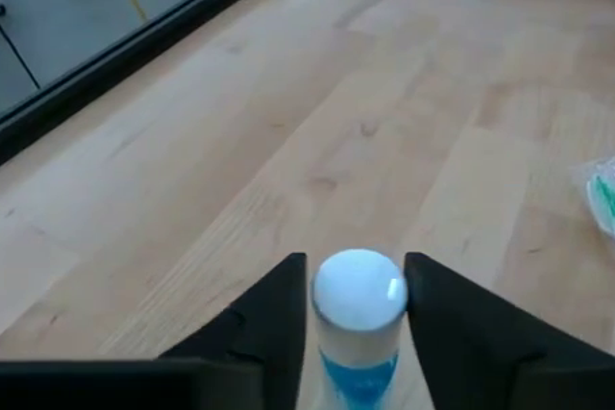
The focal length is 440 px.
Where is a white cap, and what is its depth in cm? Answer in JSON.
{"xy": [358, 283], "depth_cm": 10.2}
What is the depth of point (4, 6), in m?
2.66
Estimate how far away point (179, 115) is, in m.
0.30
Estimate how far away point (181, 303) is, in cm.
20.3
